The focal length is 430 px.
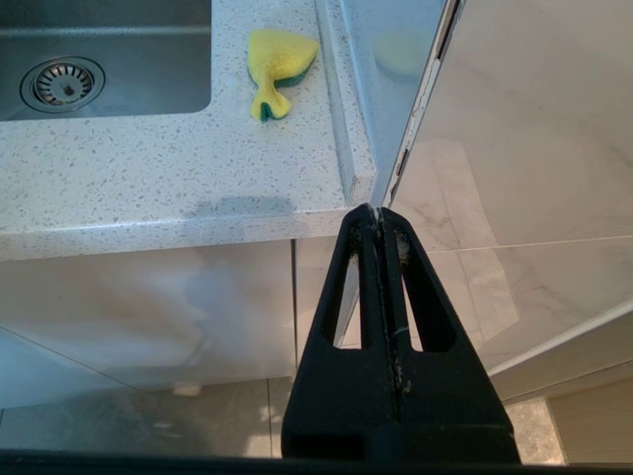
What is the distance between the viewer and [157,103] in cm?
62.0

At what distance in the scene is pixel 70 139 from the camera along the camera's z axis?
326mm

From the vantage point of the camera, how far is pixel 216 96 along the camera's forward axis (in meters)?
0.353

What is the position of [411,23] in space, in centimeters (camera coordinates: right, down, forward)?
(4.4, -9.8, 19.5)

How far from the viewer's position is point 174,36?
682mm

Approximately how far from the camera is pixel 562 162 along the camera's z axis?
0.243 m

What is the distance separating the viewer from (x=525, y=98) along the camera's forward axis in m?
0.199

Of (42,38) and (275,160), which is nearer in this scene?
(275,160)

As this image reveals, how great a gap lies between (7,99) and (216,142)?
1.535 feet

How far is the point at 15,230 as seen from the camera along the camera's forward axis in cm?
29.0

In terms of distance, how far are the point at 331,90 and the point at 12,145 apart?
23.9cm

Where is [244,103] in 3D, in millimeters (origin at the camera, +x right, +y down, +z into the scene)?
(-58, -107, 350)

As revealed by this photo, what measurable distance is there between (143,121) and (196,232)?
0.339 ft

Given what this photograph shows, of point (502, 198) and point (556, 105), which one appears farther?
point (502, 198)

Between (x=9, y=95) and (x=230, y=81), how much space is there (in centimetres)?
44.5

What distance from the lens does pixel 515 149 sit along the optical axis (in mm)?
232

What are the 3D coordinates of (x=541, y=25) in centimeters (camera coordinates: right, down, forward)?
(8.9, -8.3, 16.5)

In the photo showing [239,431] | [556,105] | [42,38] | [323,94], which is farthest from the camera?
[239,431]

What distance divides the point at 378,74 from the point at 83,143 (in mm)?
222

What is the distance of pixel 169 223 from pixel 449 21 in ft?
0.711

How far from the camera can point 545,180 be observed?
0.259m

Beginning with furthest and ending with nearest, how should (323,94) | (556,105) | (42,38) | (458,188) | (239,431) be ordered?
(239,431)
(42,38)
(323,94)
(458,188)
(556,105)
